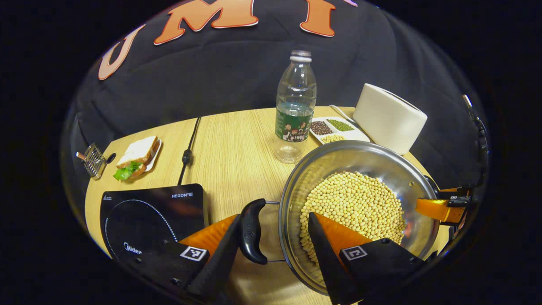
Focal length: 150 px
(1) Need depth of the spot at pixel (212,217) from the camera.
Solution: 17.5 cm
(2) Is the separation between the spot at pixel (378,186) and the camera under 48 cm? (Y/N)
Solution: Y
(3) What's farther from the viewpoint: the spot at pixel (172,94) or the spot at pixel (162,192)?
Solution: the spot at pixel (172,94)
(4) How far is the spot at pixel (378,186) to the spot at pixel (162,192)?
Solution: 35.0 cm
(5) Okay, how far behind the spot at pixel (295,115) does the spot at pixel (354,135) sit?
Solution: 15.3 cm
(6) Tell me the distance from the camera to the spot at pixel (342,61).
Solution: 42.6 cm
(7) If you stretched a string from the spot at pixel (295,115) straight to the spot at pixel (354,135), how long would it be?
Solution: 25.0 cm
